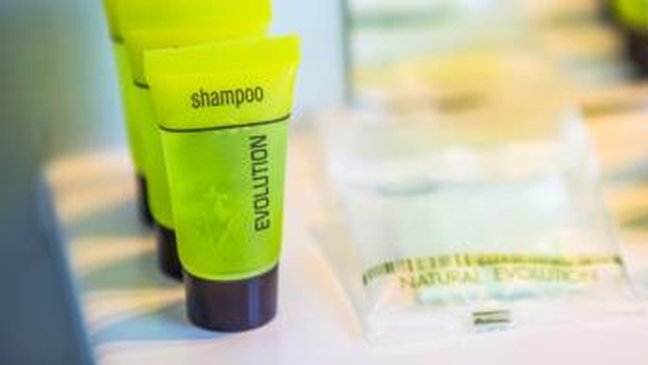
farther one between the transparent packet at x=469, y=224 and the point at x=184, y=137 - the transparent packet at x=469, y=224
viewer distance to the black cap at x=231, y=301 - 49.7 cm
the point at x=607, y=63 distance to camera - 64.3 cm
